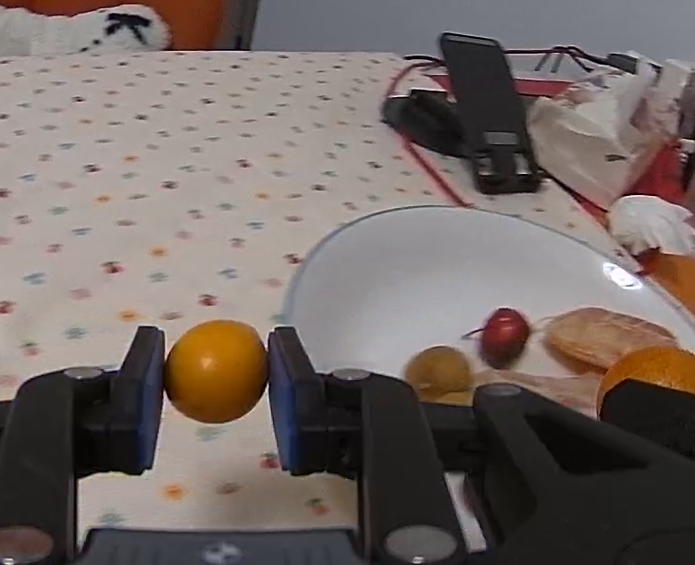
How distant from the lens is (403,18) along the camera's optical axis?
1.33 metres

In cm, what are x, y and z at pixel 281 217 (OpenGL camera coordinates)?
(-3.5, 3.4, -36.3)

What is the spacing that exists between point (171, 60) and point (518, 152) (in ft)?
0.89

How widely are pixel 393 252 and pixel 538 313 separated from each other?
0.08 m

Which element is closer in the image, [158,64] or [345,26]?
[158,64]

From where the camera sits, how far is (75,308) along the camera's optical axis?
10.73 inches

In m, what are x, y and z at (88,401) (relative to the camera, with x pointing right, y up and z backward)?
(-0.041, -0.020, -0.105)

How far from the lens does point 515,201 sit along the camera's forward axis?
0.45 meters

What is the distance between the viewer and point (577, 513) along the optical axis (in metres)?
0.07

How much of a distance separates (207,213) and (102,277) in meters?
0.08

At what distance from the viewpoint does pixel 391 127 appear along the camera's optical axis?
493 millimetres

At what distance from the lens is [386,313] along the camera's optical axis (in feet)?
1.00

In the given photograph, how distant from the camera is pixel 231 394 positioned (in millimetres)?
138

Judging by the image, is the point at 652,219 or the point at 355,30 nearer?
the point at 652,219

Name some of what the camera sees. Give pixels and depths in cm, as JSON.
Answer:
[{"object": "small smooth orange", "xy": [216, 371], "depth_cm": 13.6}, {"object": "white round plate", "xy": [397, 265], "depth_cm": 31.6}]

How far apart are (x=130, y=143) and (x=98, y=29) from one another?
0.33m

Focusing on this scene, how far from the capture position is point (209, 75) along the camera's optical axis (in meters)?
0.49

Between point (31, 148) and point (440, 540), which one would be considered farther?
point (31, 148)
